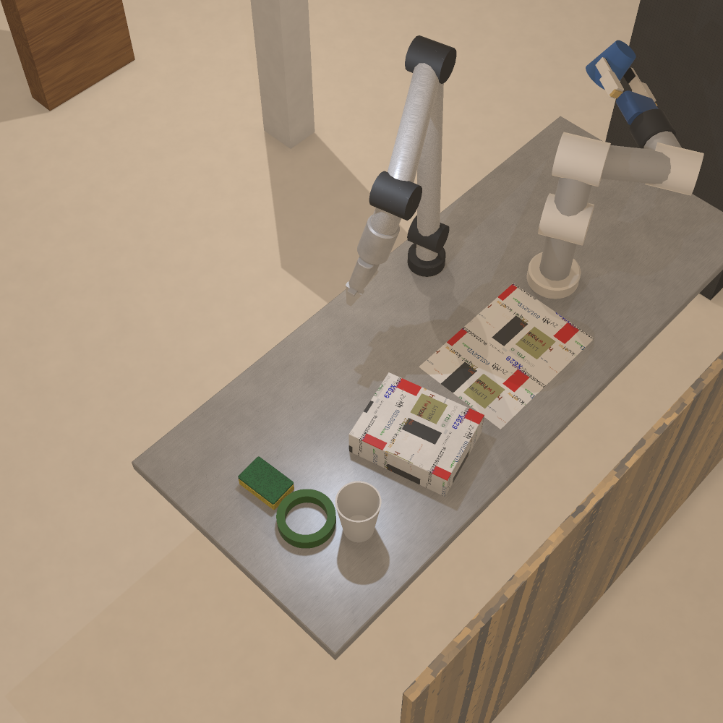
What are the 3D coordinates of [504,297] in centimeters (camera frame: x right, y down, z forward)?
(29.7, -13.3, 220.3)

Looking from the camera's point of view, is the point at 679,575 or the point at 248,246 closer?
the point at 679,575

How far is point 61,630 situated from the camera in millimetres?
2528

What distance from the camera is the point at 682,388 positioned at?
2.922m

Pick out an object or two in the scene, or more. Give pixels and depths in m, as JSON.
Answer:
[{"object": "cup", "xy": [614, 59], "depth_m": 2.163}, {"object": "box", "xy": [416, 434], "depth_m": 1.939}]

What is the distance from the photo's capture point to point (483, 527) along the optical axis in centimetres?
268.1

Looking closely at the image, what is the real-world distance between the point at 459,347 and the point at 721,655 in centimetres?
103.2

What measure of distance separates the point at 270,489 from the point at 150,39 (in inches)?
94.87

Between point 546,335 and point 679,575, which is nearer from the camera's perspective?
point 546,335

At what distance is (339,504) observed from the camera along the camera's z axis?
1.839 metres

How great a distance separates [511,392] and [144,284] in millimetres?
1455

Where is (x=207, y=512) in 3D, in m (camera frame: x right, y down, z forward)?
(-0.278, 0.274, 1.918)

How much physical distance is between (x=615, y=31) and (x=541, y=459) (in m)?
1.822

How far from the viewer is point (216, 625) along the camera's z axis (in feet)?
8.311

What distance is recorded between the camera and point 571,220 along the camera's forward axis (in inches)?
80.17

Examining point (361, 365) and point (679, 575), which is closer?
point (361, 365)

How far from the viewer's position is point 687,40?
2598 mm

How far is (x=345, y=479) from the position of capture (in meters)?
1.956
